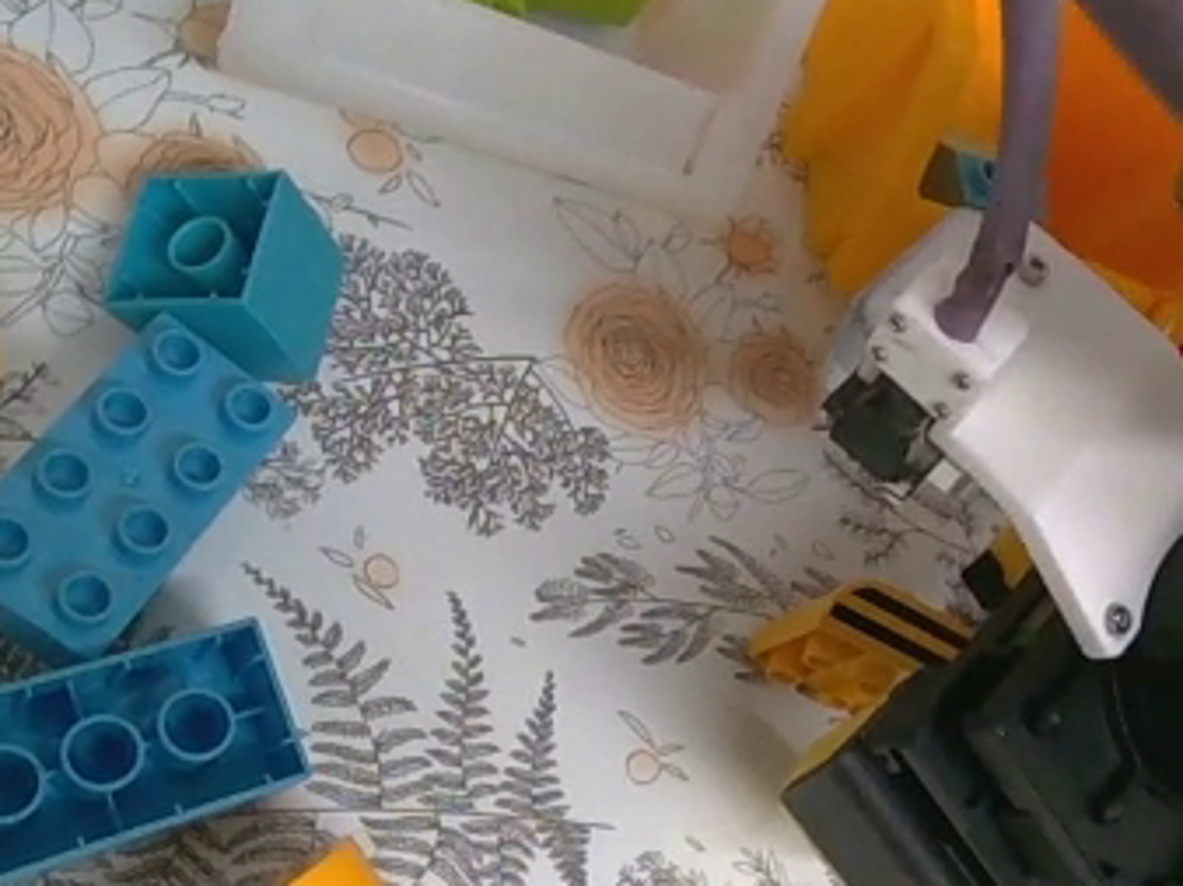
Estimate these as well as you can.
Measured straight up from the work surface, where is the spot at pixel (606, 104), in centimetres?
3.9 centimetres
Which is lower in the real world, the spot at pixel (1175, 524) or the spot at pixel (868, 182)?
the spot at pixel (868, 182)
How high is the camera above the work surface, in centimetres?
27.6 centimetres
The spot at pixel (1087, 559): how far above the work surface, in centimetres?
11.8 centimetres
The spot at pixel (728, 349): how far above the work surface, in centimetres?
0.0 centimetres
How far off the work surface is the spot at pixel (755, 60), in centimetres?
5.5 centimetres
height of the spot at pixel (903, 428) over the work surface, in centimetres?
10.7 centimetres
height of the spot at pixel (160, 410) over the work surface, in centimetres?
1.9 centimetres
